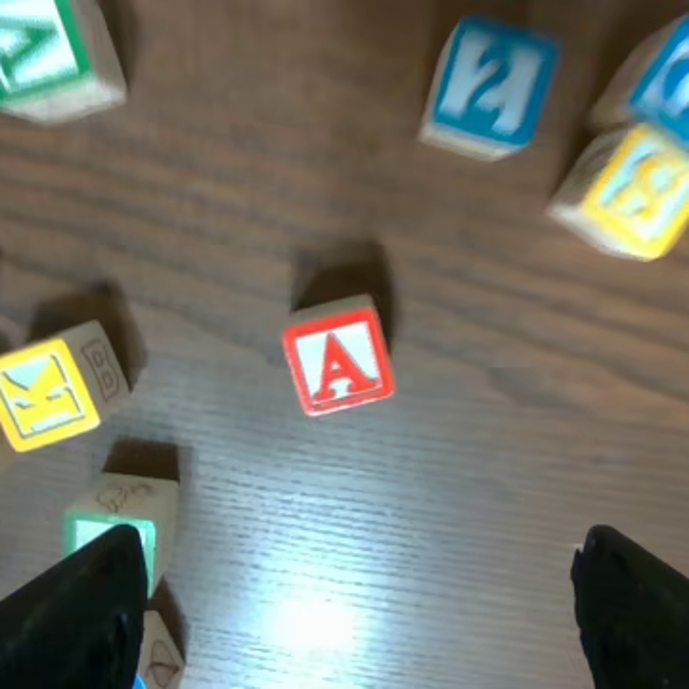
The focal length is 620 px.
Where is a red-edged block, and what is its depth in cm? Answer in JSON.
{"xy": [337, 355], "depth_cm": 19.0}
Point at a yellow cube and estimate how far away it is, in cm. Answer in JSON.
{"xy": [640, 184], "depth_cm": 18.1}
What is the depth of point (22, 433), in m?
0.194
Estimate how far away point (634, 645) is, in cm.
7.4
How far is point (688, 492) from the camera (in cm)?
23.6
